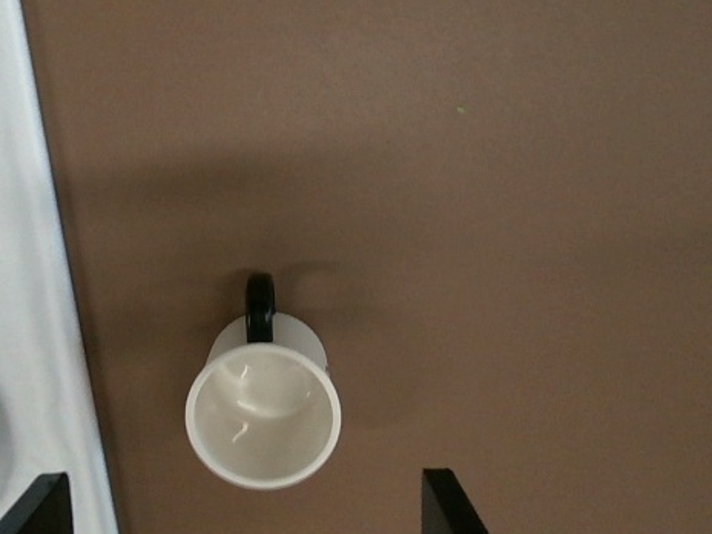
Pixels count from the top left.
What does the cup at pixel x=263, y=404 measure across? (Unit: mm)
92 millimetres

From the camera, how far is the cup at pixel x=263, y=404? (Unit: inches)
17.8 inches

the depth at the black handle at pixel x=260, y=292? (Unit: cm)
40.6 centimetres

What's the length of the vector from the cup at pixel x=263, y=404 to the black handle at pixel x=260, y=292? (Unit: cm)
9.9 centimetres

